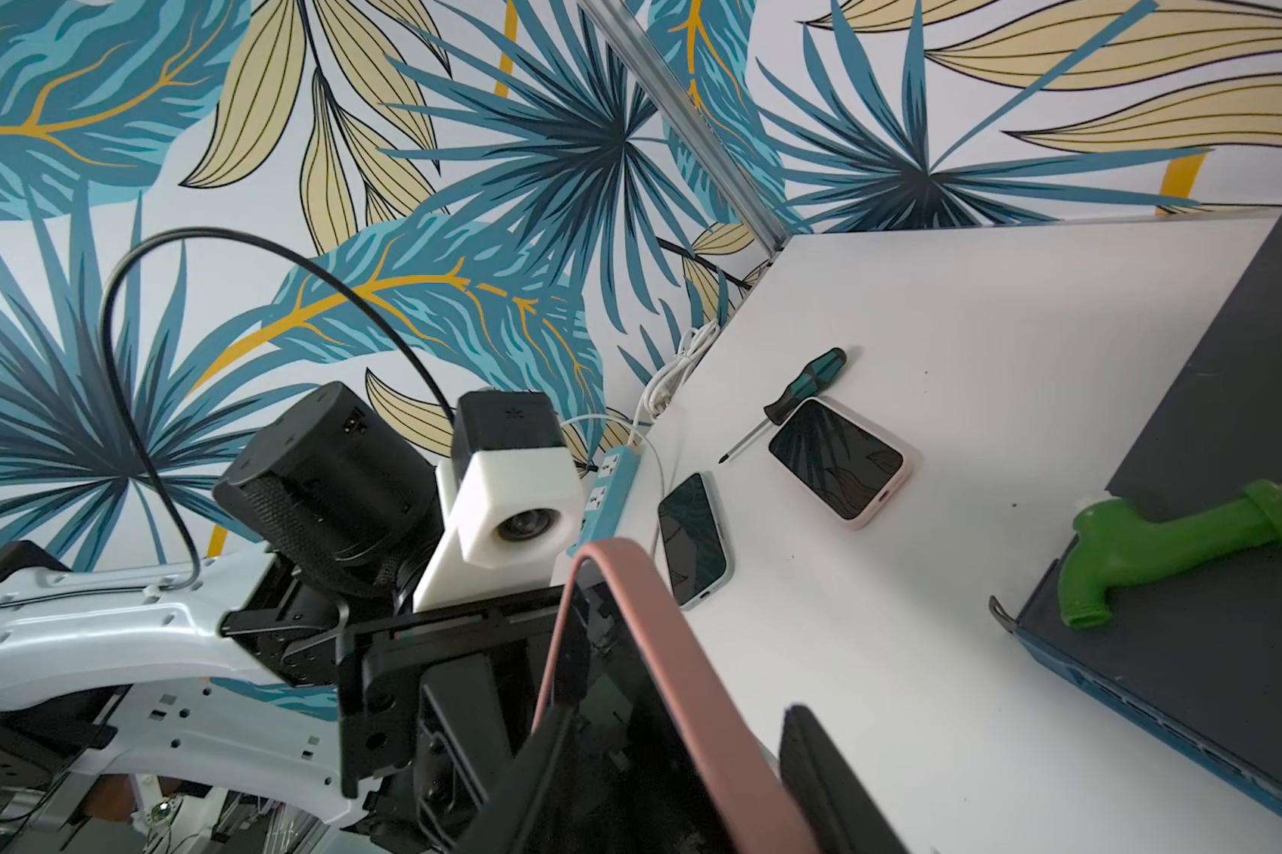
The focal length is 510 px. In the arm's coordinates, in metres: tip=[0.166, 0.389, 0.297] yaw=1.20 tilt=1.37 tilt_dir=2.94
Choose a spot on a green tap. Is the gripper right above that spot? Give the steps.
Green tap: at (1173, 544)
Where the gripper would land: below the picture
Error right in the picture ≈ 0.121 m
Error up in the picture ≈ 0.111 m
Picture right, in the arm's axes = (cos(yaw), sin(yaw)) = (cos(1.20), sin(1.20)) = (0.362, 0.932)
Picture up, in the arm's axes = (-sin(yaw), cos(yaw)) = (-0.932, 0.362)
Move = error right × picture right + error up × picture up = 0.121 × (0.362, 0.932) + 0.111 × (-0.932, 0.362) = (-0.060, 0.153) m
Goal = tip + move = (0.166, 0.389) + (-0.060, 0.153) = (0.106, 0.542) m
Length of the move = √((-0.060)² + 0.153²) = 0.164 m
Lined up (within 0.02 m)? 0.164 ≥ 0.02, so no
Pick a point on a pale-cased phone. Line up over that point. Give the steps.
Pale-cased phone: at (840, 461)
Where the gripper would land: below the picture
Error right in the picture ≈ -0.028 m
Error up in the picture ≈ 0.306 m
Picture right, in the arm's axes = (cos(yaw), sin(yaw)) = (cos(1.20), sin(1.20)) = (0.362, 0.932)
Picture up, in the arm's axes = (-sin(yaw), cos(yaw)) = (-0.932, 0.362)
Move = error right × picture right + error up × picture up = -0.028 × (0.362, 0.932) + 0.306 × (-0.932, 0.362) = (-0.295, 0.085) m
Goal = tip + move = (0.166, 0.389) + (-0.295, 0.085) = (-0.129, 0.474) m
Length of the move = √((-0.295)² + 0.085²) = 0.307 m
Lined up before the move (within 0.02 m)? 0.307 ≥ 0.02, so no
